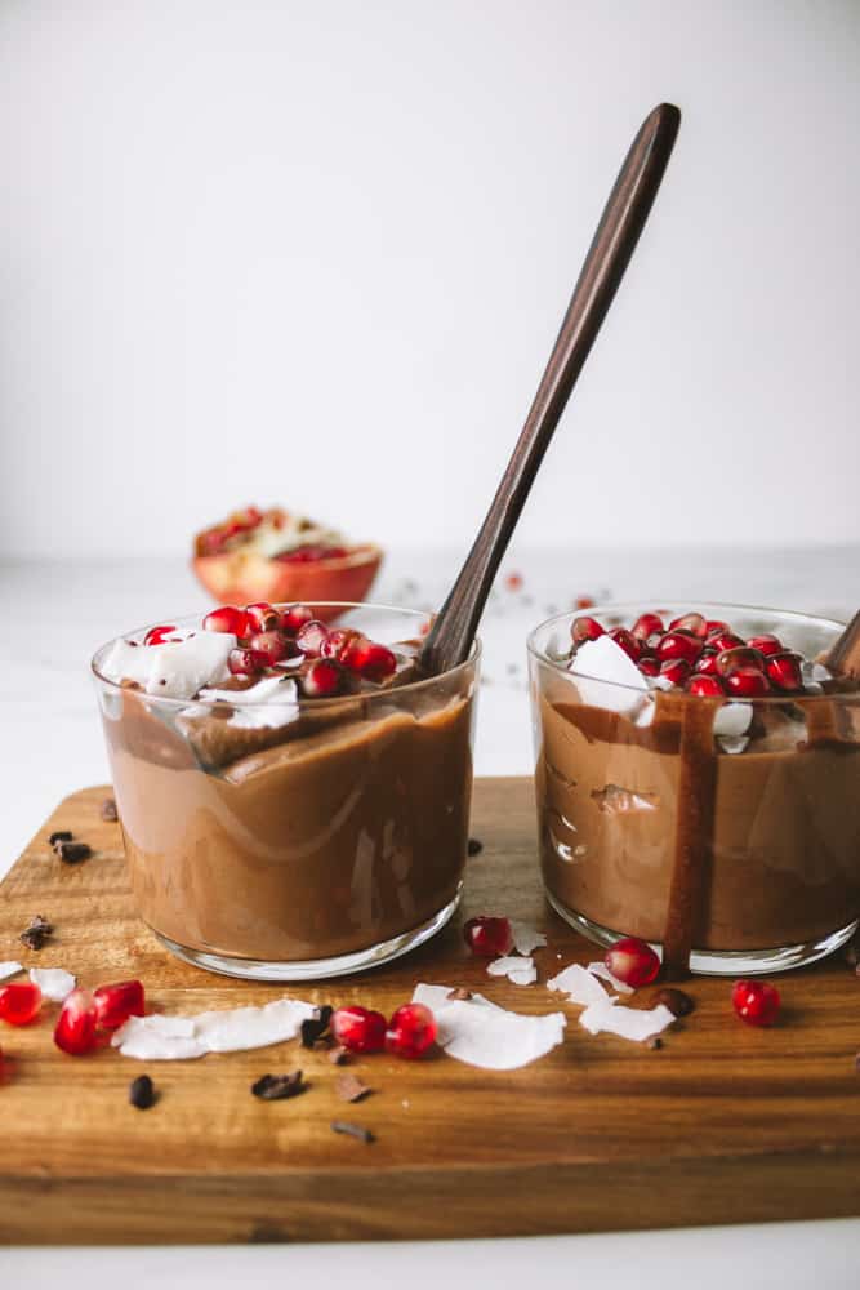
- Measured side to side, is the glass cup @ (294, 817) larger than 150 mm?
= No.
- How long is the scattered coconut flake on board @ (212, 1030) please? I need it in mm. Number only.
= 43
- how far away is the scattered coconut flake on board @ (212, 1030) from the camera in this shot
I need it in mm. Number only.
= 370
- Length of the straight line joining the glass cup @ (294, 817) and the halved pomegranate @ (281, 561)? I need it in mm. Number only.
= 369
- Which one's nearer, the glass rim @ (294, 701) or the halved pomegranate?
= glass rim
- I need the length of the halved pomegranate. I need it in mm. Number only.
= 76
